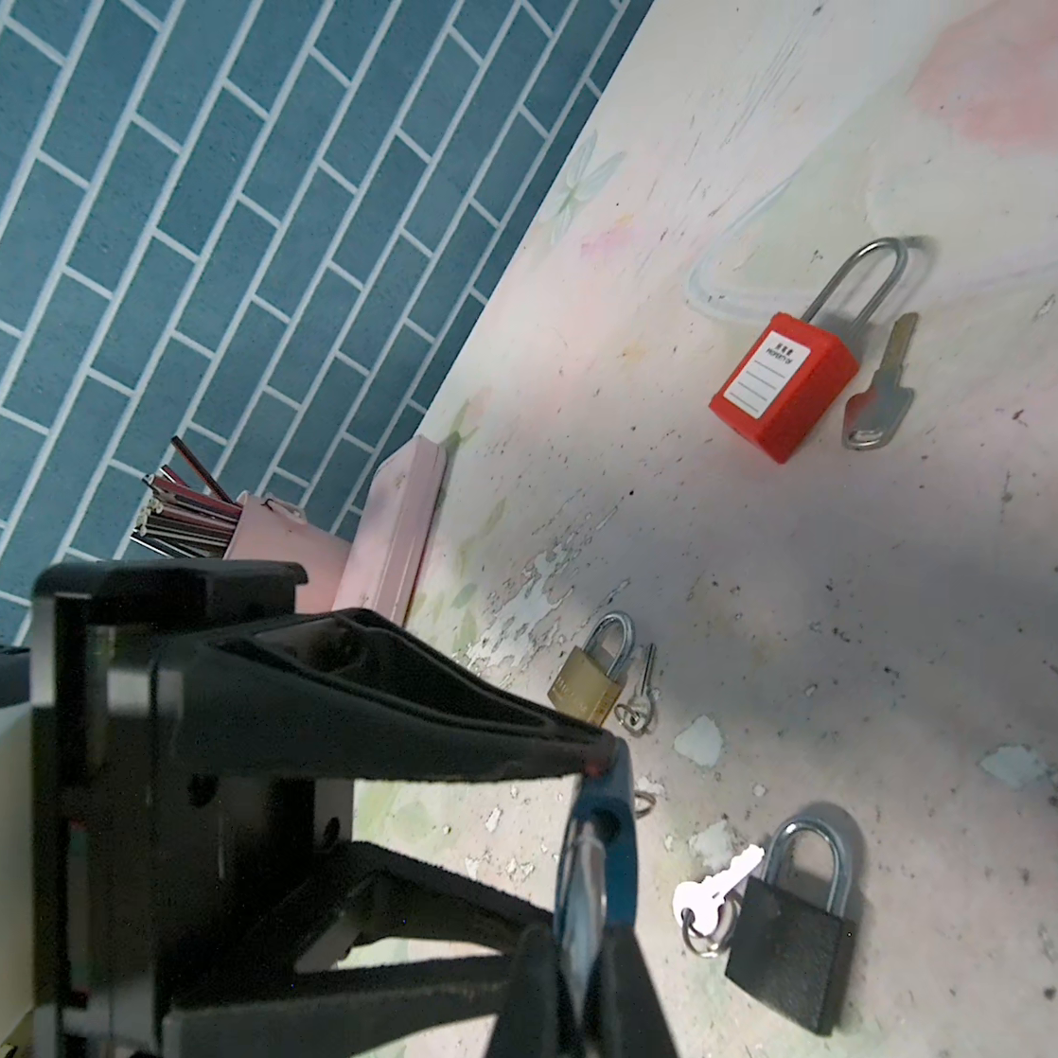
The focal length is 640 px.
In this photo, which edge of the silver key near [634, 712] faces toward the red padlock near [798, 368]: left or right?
Right.

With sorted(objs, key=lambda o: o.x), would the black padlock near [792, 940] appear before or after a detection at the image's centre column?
After.

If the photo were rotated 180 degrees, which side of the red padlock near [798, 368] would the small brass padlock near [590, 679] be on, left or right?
Right.

